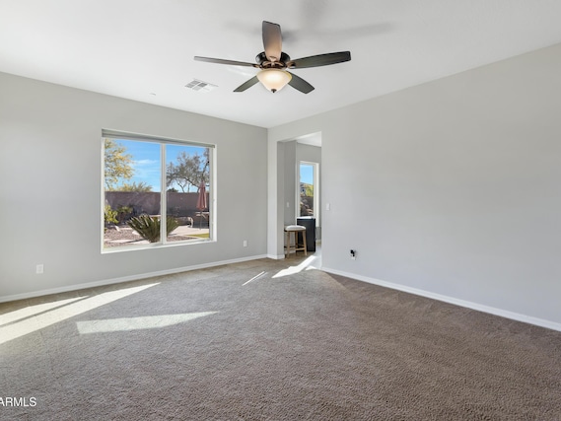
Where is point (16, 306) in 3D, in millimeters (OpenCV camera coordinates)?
(-3130, 1133, 3557)

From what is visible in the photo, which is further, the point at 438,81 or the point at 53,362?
the point at 438,81

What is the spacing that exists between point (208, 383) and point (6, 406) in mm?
1204

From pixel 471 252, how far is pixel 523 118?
155 centimetres

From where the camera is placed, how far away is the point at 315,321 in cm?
312

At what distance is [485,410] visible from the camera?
5.92 ft

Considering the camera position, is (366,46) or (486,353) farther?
(366,46)

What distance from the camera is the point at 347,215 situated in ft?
16.1

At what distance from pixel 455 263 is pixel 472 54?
7.77 feet

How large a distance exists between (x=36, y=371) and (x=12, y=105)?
3.27 meters

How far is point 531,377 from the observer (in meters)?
2.15

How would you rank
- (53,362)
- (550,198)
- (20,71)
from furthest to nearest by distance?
(20,71)
(550,198)
(53,362)

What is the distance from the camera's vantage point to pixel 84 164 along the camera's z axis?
4241 millimetres

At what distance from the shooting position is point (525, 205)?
3.13 metres

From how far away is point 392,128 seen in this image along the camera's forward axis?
14.0ft

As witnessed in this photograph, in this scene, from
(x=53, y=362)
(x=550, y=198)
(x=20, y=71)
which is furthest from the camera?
(x=20, y=71)

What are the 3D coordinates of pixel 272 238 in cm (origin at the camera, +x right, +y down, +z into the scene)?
(-17, 59, 642)

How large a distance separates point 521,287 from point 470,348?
117cm

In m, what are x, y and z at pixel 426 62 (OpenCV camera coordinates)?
(1.63, -1.66, 3.34)

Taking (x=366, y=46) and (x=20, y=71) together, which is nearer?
(x=366, y=46)

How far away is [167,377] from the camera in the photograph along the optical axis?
2153 mm

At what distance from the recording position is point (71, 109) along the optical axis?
13.5 feet

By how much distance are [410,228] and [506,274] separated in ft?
3.85
